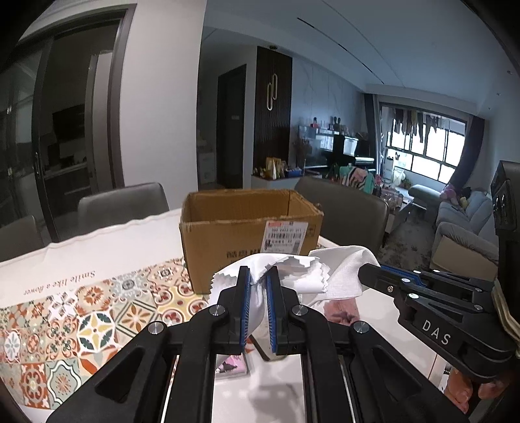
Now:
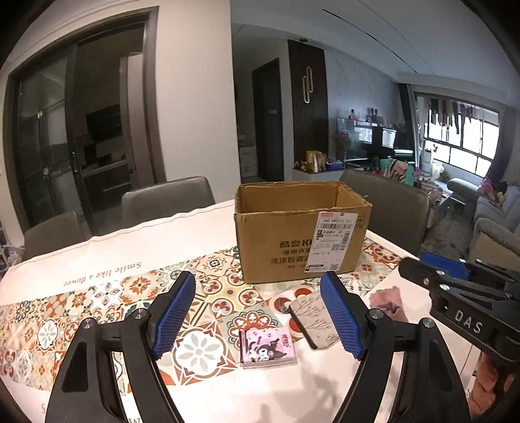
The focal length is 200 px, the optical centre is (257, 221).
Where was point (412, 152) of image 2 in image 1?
[373, 160]
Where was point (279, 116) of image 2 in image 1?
[240, 122]
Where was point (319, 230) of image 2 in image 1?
[267, 239]
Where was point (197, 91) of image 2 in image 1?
[160, 94]
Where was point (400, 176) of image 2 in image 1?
[359, 183]
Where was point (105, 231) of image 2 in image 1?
[64, 237]
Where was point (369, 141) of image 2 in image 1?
[330, 148]
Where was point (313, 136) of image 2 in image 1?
[274, 143]
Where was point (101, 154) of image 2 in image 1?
[64, 155]
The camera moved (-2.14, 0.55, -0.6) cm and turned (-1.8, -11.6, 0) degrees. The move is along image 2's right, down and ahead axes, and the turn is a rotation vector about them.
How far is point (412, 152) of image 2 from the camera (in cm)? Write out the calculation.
Same point in image 1: (373, 160)
Lens distortion: too large to triangulate
Depth ≈ 326.4 cm
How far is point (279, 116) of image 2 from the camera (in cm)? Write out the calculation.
Same point in image 1: (240, 122)
Lens distortion: too large to triangulate
Depth ≈ 275.4 cm
